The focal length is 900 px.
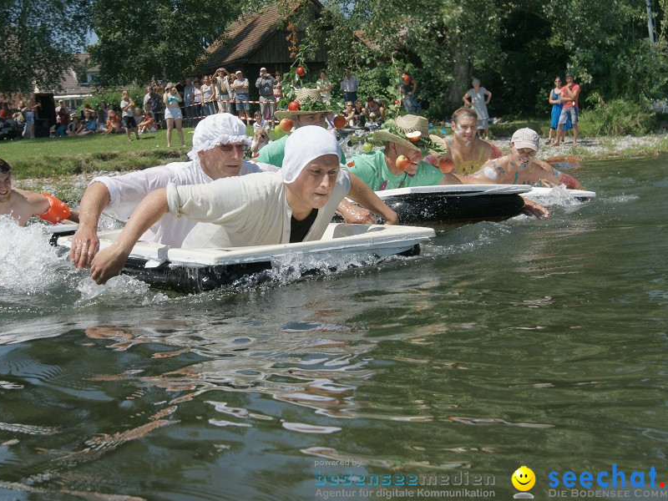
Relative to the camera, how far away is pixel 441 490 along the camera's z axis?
2.68 m

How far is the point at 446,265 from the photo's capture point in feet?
21.7

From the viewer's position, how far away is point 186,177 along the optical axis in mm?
6577

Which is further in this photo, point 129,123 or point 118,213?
point 129,123

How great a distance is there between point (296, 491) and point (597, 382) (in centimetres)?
142

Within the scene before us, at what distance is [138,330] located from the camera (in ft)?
16.0

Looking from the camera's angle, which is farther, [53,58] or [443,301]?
[53,58]

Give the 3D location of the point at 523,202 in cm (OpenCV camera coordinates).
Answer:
(197, -50, 938)

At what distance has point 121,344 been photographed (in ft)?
14.8

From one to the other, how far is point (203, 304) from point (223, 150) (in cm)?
133

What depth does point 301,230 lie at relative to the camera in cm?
612

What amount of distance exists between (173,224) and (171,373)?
9.26 ft

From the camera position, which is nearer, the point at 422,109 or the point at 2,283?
the point at 2,283

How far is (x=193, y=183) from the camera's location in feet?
21.7

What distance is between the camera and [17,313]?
5.63 metres

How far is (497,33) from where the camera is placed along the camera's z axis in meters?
22.8

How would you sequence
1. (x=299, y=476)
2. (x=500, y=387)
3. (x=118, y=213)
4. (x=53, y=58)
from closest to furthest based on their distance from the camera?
(x=299, y=476), (x=500, y=387), (x=118, y=213), (x=53, y=58)

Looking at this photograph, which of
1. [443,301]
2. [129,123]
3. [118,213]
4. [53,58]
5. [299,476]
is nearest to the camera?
[299,476]

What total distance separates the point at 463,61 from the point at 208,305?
63.9 ft

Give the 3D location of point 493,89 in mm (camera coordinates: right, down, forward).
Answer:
(5292, -5348, 30009)

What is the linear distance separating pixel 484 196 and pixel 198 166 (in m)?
3.56

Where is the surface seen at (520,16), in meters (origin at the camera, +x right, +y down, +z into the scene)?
(6.09, -7.64, 29.43)

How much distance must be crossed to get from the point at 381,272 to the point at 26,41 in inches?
1299
